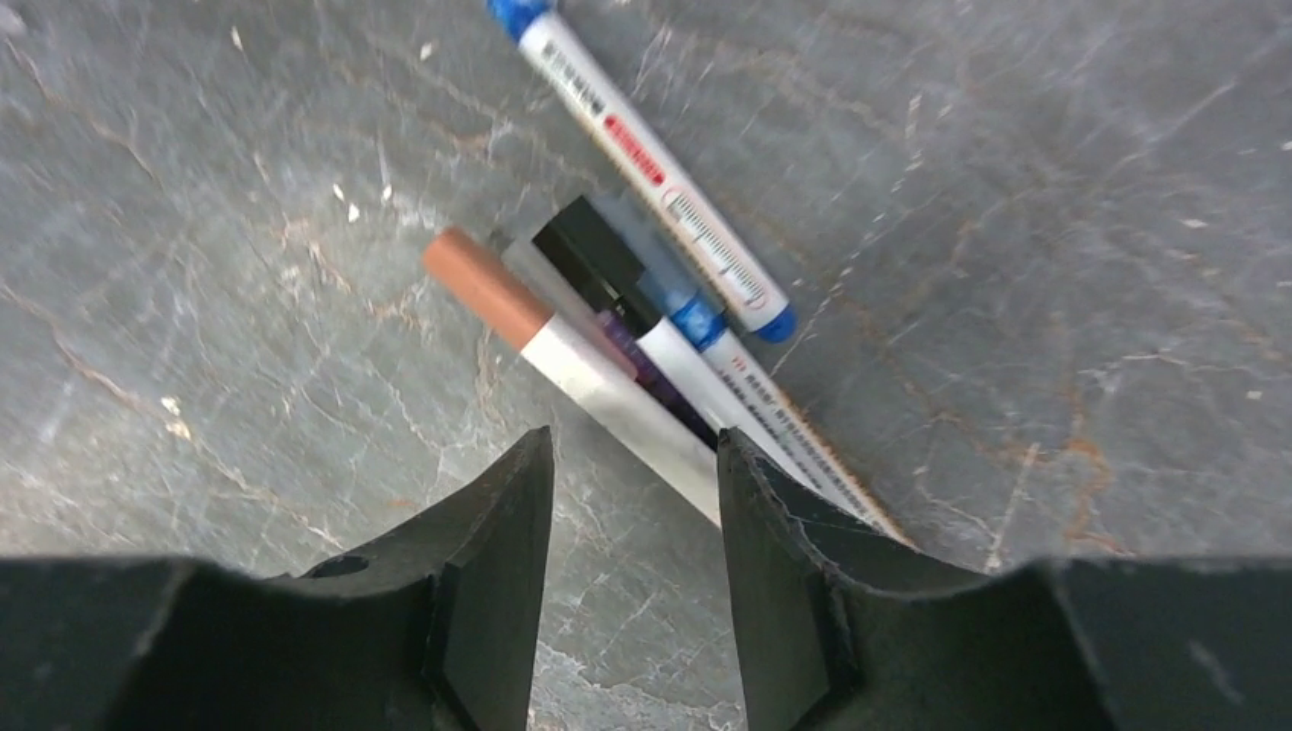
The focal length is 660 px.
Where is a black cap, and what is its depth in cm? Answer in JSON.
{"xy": [581, 244], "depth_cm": 14.6}
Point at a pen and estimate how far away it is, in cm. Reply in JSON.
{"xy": [599, 105], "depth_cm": 14.8}
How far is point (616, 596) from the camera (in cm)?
18.8
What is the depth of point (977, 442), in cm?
17.6
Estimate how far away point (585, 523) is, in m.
0.183
